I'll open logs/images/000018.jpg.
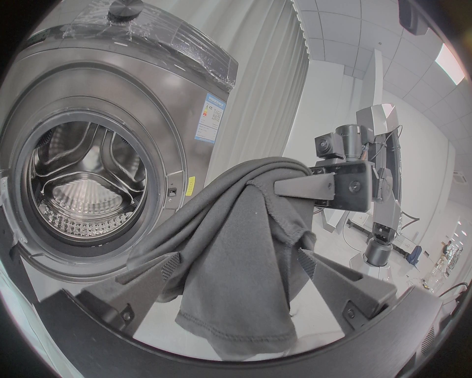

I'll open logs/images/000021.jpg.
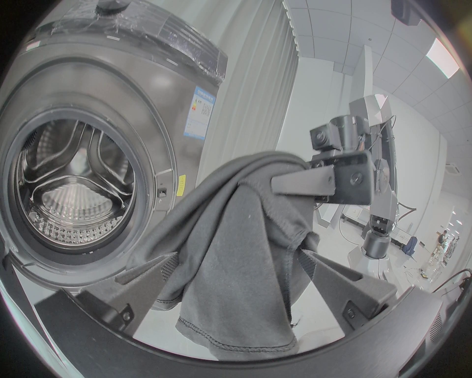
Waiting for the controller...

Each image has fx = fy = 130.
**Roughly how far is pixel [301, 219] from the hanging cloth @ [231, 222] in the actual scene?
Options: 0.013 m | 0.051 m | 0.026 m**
0.051 m

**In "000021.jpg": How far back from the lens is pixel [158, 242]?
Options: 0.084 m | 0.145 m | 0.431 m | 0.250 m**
0.084 m

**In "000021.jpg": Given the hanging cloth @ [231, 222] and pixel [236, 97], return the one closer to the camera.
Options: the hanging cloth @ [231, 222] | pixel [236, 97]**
the hanging cloth @ [231, 222]

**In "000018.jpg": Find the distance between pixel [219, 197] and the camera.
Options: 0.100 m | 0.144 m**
0.100 m

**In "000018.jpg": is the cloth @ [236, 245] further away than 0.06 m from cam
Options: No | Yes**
Yes

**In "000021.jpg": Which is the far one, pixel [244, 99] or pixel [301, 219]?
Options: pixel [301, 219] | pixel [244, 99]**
pixel [244, 99]

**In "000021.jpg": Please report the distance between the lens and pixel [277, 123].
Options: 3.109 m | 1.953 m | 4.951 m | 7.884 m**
1.953 m

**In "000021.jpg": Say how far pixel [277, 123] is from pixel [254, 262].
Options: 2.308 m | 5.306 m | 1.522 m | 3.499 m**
2.308 m

